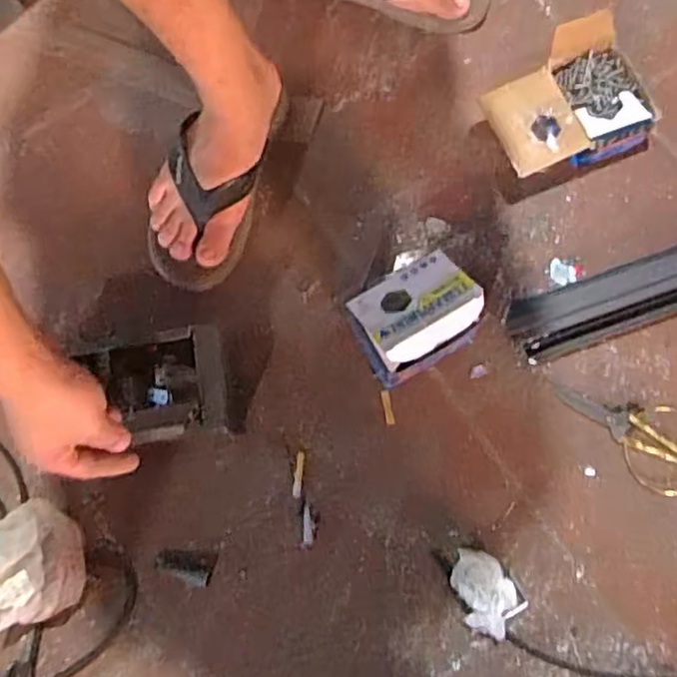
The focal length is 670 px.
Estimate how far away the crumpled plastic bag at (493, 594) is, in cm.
72.2
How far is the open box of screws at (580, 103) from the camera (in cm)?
79.5
